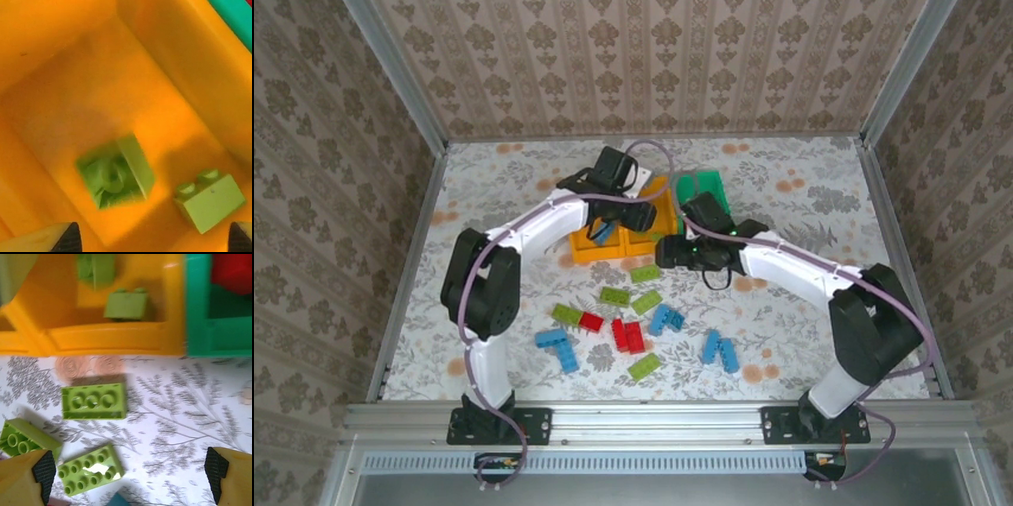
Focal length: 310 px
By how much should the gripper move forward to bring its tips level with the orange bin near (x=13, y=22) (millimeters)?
approximately 80 mm
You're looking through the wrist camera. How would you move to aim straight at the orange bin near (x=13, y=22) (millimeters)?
66 mm to the left; 53 mm up
